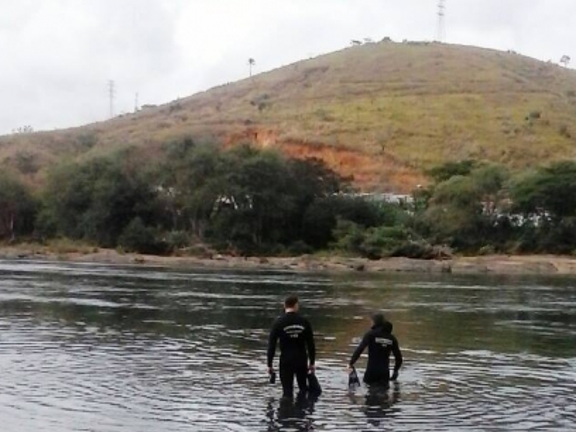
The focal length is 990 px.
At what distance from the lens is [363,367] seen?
2262 cm

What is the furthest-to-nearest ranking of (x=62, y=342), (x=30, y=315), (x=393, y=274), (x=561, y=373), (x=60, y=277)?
(x=393, y=274), (x=60, y=277), (x=30, y=315), (x=62, y=342), (x=561, y=373)

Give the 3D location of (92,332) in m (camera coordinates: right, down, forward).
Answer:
(-5.81, 3.47, 29.83)

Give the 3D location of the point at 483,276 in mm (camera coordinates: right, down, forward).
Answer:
(14519, 4453, 73243)

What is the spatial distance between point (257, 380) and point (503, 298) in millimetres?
29876

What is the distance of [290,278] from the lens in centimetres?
6370

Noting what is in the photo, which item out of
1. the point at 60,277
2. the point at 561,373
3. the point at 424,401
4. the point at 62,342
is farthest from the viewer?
the point at 60,277

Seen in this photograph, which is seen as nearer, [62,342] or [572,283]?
[62,342]

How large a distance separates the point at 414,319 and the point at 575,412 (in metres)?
17.7

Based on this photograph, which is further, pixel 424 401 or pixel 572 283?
pixel 572 283

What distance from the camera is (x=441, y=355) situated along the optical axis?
2515cm

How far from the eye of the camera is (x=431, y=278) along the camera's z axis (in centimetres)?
6709

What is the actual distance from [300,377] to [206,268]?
5978 cm

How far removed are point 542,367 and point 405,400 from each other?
20.9 ft

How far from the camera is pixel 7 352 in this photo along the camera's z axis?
24798 mm

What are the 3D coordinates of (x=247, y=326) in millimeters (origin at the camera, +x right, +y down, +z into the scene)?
(-1295, 3573, 32072)

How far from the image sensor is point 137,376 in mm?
21164

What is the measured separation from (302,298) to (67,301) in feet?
34.6

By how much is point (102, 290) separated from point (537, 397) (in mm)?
33382

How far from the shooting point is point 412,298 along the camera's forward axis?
153 ft

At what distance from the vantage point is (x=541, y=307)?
1694 inches

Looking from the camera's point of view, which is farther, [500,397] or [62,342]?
[62,342]

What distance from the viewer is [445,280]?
6518 centimetres
